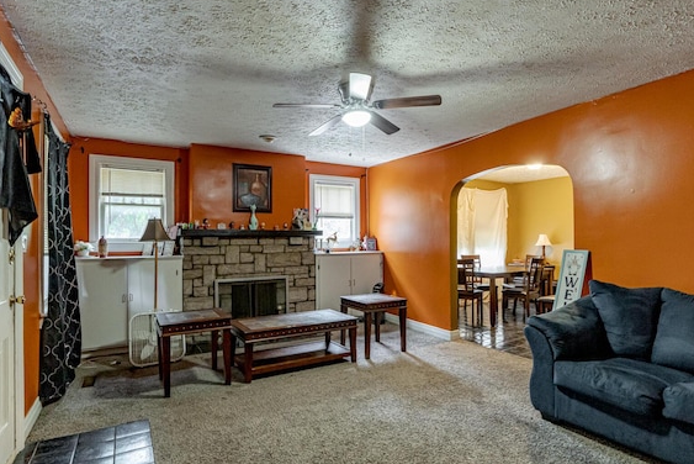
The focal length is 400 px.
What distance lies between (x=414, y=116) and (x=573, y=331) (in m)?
2.38

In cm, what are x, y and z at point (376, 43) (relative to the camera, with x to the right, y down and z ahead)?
(19, -120, 257)

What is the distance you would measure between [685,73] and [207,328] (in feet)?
14.1

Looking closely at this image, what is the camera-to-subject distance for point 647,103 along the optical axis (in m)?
3.21

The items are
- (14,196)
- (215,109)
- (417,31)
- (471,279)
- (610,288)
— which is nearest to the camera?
(14,196)

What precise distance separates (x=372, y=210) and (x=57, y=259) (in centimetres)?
445

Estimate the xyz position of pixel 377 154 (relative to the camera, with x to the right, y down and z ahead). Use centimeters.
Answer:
(44, -111, 579)

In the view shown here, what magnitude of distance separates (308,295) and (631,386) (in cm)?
406

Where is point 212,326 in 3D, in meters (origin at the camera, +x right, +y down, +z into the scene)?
(-1.19, 0.84, 3.57)

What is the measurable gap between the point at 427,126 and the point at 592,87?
1571 millimetres

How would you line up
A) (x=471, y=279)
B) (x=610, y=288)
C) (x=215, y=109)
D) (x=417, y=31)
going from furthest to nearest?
(x=471, y=279)
(x=215, y=109)
(x=610, y=288)
(x=417, y=31)

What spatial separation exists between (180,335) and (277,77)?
227 cm

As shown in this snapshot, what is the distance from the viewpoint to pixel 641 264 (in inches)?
128

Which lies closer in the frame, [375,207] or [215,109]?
[215,109]

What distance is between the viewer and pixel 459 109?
12.5 ft

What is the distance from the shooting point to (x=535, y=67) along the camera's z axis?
292 centimetres

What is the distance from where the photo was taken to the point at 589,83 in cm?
320

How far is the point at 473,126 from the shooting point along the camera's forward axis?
4.38 metres

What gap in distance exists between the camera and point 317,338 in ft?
16.6

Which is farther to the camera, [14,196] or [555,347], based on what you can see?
[555,347]

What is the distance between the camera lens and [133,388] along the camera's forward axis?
3.53 metres

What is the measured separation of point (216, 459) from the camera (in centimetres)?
236

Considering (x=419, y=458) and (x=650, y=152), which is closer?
(x=419, y=458)
